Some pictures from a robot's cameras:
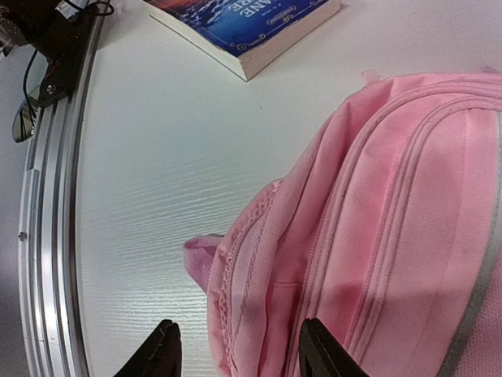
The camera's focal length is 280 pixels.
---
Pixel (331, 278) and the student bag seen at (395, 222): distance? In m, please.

0.040

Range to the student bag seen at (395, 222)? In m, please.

0.118

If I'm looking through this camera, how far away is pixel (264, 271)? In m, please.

0.125

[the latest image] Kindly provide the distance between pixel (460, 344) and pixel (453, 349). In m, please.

0.004

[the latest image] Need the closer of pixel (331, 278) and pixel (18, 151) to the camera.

pixel (331, 278)

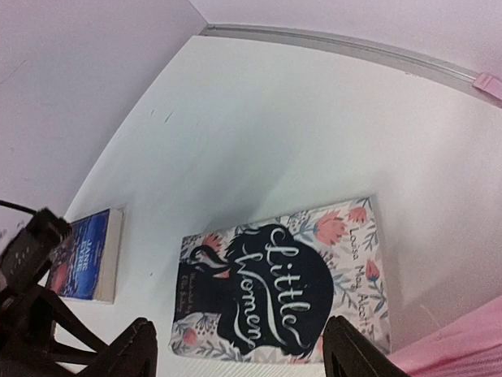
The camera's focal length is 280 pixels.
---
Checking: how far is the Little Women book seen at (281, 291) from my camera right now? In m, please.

0.218

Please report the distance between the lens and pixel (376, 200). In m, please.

0.235

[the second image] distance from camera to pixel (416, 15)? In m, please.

0.235

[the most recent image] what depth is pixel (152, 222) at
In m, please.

0.371

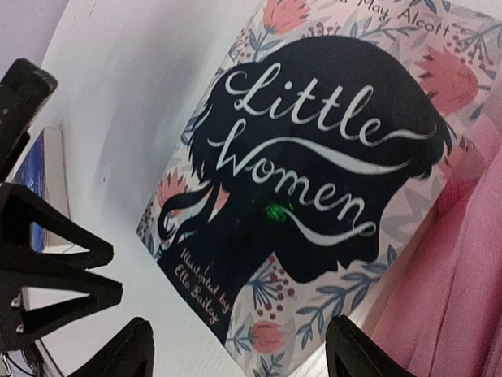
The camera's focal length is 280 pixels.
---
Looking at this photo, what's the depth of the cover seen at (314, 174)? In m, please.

0.116

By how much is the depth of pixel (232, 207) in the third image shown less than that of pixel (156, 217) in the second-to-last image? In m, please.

0.232

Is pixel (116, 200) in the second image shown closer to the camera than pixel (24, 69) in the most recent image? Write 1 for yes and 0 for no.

0

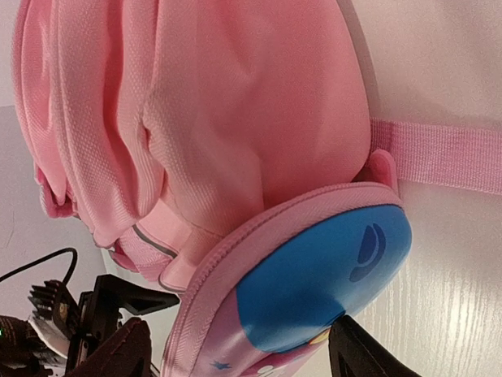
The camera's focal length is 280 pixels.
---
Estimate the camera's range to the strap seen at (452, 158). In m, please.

0.103

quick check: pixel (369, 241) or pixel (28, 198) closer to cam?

pixel (369, 241)

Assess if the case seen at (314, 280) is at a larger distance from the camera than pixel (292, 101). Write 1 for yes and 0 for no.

0

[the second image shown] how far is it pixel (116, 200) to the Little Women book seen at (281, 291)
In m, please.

0.345

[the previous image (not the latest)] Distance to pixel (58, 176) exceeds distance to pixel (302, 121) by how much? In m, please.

0.146

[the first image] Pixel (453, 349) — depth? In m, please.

0.097

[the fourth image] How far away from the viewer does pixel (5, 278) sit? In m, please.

0.564

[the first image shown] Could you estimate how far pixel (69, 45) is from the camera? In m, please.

0.309

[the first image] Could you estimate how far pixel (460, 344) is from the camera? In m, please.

0.096

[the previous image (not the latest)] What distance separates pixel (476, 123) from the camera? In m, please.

0.080

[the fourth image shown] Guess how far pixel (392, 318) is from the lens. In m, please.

0.134

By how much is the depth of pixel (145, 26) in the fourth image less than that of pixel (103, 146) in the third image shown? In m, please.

0.163

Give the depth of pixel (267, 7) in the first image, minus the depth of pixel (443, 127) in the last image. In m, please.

0.145

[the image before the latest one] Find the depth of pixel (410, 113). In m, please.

0.095

